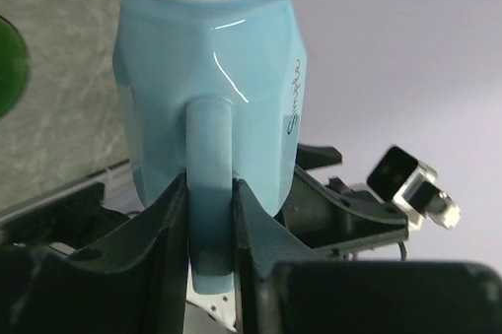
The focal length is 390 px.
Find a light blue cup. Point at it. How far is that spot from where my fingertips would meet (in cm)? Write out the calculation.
Where the fingertips would meet: at (214, 183), depth: about 14.9 cm
Light blue cup: at (209, 56), depth: about 12.8 cm
Forward = object depth - fingertip depth = 12.8 - 14.9 = -2.1 cm
Right of the fingertips: about -0.1 cm
Down from the fingertips: about -4.4 cm
Distance = sqrt(forward^2 + right^2 + down^2) = sqrt((-2.1)^2 + (-0.1)^2 + (-4.4)^2) = 4.9 cm
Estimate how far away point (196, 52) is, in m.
0.128
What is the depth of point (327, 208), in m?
0.240
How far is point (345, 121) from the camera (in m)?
0.713
